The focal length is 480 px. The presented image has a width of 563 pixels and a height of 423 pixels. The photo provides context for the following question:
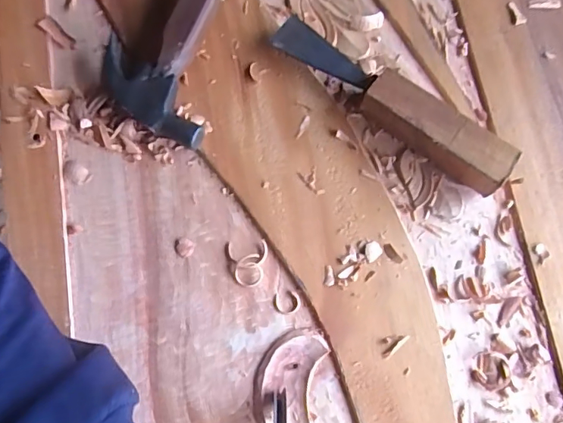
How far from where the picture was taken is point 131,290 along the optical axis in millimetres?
372

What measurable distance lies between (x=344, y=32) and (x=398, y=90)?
9.2cm

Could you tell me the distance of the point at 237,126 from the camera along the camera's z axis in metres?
0.407

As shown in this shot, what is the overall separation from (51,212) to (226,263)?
0.145 m

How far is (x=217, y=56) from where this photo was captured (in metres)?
0.420

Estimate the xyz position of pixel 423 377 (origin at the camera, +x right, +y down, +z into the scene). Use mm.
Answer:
(107, 125, 359)

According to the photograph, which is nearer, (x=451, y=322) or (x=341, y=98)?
(x=451, y=322)

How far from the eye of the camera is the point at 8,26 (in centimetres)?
42.1

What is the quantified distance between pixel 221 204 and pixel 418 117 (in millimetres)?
171

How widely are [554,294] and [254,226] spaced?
24.3cm

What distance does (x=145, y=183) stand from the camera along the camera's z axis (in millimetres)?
395

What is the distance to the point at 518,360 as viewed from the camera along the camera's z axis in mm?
366

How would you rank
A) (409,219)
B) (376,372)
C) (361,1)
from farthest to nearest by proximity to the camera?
1. (361,1)
2. (409,219)
3. (376,372)

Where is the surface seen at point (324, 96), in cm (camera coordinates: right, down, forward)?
(3.7, -9.9, 41.7)

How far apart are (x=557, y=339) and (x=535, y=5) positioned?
295mm

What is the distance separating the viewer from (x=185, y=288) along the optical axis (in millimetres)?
374

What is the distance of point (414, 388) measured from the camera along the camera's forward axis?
357 millimetres

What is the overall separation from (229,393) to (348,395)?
8.9 cm

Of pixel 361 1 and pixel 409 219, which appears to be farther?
pixel 361 1

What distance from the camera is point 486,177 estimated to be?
1.201 feet

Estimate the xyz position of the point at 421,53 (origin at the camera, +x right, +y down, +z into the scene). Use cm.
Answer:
(12.5, -14.1, 43.2)

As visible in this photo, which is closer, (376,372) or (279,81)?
(376,372)

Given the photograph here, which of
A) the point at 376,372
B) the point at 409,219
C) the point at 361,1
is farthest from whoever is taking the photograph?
the point at 361,1
